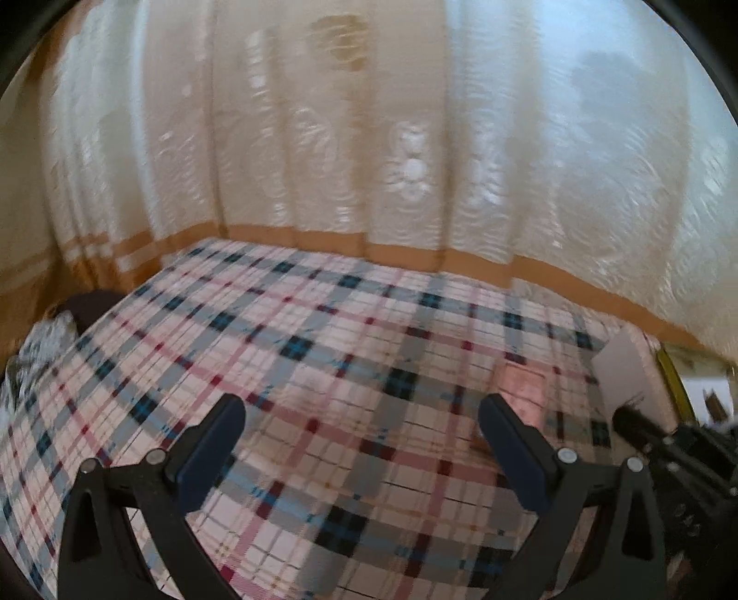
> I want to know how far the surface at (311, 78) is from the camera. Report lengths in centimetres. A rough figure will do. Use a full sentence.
The z-distance from the camera to the surface at (311, 78) is 21 centimetres.
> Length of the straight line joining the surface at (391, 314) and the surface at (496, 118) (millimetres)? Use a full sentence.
A straight line from the surface at (391, 314) to the surface at (496, 118) would be 200 millimetres long.
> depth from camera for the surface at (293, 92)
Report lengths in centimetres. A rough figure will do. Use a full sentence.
Relative to the camera, the surface at (293, 92) sits at a depth of 22 centimetres.
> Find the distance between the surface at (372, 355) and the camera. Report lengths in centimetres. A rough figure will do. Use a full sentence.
Relative to the camera, the surface at (372, 355) sits at a depth of 21 centimetres.
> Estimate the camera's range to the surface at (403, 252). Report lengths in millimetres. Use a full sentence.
From where the picture was taken, the surface at (403, 252) is about 303 millimetres away.
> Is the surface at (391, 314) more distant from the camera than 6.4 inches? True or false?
True.
